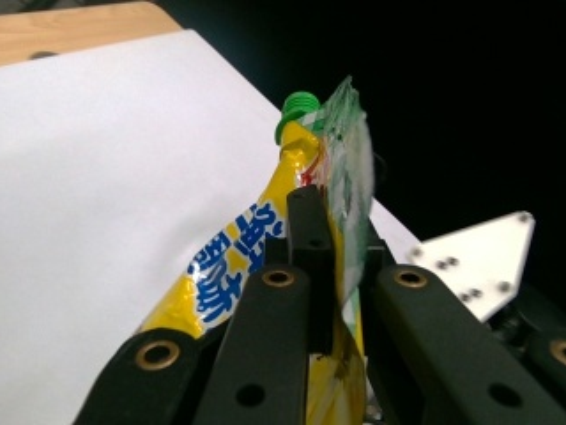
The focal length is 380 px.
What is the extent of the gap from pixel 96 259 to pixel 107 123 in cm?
16.0

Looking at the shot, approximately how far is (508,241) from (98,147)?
358 mm

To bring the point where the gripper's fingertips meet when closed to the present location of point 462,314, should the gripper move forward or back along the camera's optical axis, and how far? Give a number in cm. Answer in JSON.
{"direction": "back", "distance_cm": 4.6}

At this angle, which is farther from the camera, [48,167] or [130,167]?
[130,167]

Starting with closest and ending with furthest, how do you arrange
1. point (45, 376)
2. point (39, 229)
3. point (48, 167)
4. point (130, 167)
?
point (45, 376)
point (39, 229)
point (48, 167)
point (130, 167)

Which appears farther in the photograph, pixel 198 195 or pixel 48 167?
pixel 198 195

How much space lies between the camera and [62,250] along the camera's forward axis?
11.85 inches

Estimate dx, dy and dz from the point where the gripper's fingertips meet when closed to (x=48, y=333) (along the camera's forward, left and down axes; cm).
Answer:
(15.1, 17.3, 7.8)

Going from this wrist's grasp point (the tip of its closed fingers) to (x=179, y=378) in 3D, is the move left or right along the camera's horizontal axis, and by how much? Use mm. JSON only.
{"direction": "left", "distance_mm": 25}

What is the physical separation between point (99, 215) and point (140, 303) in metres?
0.089

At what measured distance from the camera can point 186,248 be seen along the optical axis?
365 millimetres

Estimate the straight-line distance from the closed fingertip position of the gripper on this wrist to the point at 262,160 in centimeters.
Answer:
40.0

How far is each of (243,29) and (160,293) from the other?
64.4cm

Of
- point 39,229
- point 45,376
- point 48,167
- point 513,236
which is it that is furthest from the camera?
point 48,167

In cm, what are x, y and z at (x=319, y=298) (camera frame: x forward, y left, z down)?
(8.5, -0.8, 1.9)

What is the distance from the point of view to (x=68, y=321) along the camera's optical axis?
0.903 feet

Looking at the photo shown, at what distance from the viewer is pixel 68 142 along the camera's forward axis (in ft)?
1.178

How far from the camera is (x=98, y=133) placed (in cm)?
38.4

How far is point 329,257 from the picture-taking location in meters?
0.085

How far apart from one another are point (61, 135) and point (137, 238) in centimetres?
12.6

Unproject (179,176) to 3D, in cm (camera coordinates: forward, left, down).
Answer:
(41.3, 11.2, -3.9)

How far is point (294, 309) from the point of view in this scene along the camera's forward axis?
0.069m

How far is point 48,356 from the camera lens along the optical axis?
0.256 m

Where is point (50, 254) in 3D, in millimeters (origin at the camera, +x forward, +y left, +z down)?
(294, 181, 32)

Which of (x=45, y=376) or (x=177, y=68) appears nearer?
(x=45, y=376)

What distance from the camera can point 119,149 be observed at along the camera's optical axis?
0.389 metres

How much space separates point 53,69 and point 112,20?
174mm
